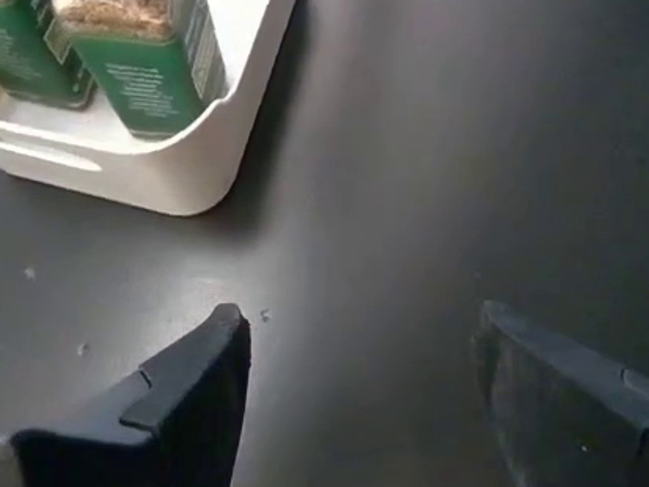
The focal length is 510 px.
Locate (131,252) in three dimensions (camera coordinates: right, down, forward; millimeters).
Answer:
(-89, 4, 231)

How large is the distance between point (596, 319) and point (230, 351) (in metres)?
0.204

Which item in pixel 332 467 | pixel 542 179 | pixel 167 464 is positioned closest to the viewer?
pixel 167 464

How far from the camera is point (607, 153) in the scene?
25.7 centimetres

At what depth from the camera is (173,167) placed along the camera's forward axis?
0.174 meters

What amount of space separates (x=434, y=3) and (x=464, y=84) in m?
0.052

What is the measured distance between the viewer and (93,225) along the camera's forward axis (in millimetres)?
234

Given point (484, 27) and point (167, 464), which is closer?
point (167, 464)

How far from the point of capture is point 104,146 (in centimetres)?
16.1

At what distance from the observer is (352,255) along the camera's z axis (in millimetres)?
236

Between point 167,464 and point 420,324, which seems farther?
point 420,324

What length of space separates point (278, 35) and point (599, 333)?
0.205 meters

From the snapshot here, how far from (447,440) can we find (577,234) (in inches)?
4.52

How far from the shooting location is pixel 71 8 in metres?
0.163

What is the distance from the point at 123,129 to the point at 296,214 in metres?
0.094

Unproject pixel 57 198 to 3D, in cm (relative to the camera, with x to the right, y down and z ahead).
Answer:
(-12.7, -2.1, 23.7)

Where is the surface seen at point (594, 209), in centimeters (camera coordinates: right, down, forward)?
(13.1, -1.6, 24.8)

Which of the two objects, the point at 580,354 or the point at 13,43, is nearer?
the point at 580,354

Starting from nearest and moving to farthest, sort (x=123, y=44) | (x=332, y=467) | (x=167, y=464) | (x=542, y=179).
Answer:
(x=167, y=464) < (x=123, y=44) < (x=332, y=467) < (x=542, y=179)

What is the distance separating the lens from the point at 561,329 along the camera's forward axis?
0.230m

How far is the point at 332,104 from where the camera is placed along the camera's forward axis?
25.8cm

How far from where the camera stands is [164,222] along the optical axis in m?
0.236

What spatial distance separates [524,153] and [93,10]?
200 millimetres
